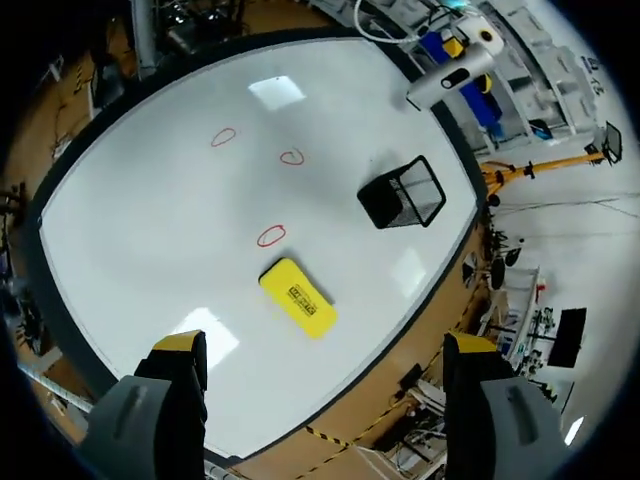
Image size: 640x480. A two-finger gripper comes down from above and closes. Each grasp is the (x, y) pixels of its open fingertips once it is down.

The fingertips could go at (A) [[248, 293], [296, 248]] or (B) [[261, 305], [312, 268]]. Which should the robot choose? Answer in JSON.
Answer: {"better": "B", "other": "off_balance"}

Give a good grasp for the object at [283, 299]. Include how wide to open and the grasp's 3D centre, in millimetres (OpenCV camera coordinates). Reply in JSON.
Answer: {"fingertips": [[278, 316], [316, 281]], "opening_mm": 69, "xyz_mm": [-37, 71, 272]}

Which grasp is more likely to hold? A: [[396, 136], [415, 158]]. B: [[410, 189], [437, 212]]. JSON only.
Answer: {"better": "B", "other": "misses"}

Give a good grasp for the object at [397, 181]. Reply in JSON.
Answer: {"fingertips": [[388, 170], [417, 226]]}

